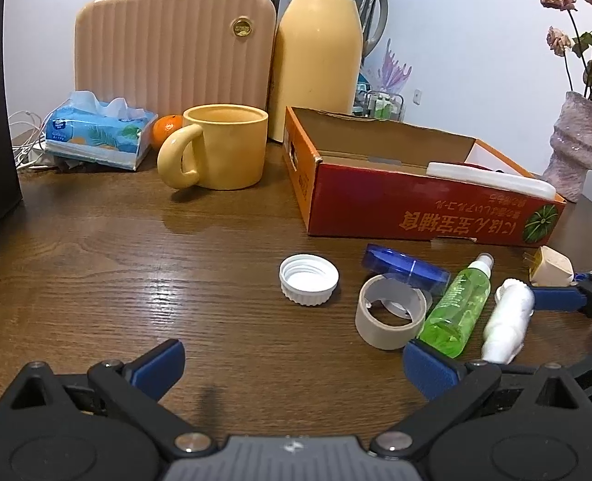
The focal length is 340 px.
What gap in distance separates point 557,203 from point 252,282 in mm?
360

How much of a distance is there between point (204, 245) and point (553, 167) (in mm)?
758

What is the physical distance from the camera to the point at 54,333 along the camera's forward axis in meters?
0.18

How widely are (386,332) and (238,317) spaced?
0.308 ft

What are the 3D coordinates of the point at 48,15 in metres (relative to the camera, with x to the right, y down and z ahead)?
(-1.916, -1.800, 1.715)

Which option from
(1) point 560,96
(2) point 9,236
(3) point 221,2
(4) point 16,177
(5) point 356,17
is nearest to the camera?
(2) point 9,236

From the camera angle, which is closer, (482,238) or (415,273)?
(415,273)

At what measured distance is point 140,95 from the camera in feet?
1.43

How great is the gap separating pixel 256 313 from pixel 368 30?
308.4 cm

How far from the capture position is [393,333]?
0.19 m

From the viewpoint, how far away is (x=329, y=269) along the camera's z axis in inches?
9.66

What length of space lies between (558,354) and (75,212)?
465 mm

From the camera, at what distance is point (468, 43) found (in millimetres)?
1265

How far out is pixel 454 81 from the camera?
141.3cm

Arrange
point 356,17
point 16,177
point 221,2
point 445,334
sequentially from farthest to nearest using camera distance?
point 356,17 → point 221,2 → point 16,177 → point 445,334

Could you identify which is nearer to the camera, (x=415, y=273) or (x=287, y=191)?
(x=415, y=273)

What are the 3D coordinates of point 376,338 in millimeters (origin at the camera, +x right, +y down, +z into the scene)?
(49, 59, 201)

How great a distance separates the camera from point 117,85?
41.8 centimetres

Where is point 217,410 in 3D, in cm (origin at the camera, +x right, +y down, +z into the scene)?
(-4.1, 8.8, 16.0)

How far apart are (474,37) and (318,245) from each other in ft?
4.99

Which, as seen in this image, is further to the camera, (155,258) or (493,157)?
(493,157)

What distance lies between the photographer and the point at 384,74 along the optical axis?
2262 millimetres

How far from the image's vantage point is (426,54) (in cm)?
165.8
